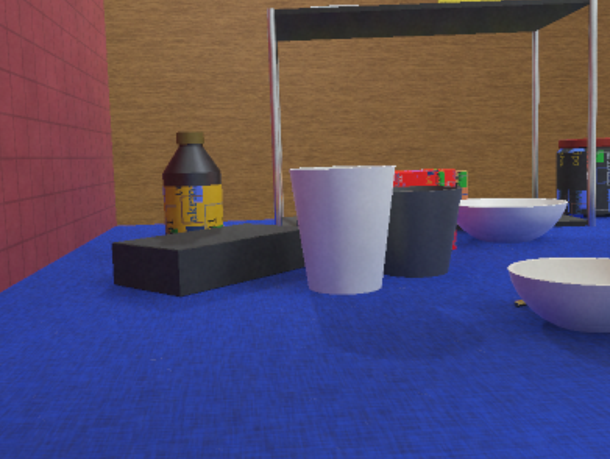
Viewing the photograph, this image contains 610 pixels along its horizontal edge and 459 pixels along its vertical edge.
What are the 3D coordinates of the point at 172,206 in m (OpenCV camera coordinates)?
(-0.142, -0.024, 0.674)

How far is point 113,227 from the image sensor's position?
3.616ft

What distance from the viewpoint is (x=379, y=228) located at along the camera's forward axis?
1.710ft

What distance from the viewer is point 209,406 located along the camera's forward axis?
295 millimetres

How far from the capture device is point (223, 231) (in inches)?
25.23

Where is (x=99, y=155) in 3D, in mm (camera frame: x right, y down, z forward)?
(-331, -119, 1009)

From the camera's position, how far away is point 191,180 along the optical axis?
0.67 metres

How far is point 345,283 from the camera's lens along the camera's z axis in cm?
52.0

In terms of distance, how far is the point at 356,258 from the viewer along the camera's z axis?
0.52m

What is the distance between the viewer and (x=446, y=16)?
935 mm

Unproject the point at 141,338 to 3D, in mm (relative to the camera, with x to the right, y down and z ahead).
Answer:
(-106, 70, 411)

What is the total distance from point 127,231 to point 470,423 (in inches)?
33.13

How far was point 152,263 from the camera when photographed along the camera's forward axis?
54.8cm

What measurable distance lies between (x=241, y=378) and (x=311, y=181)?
0.21 metres
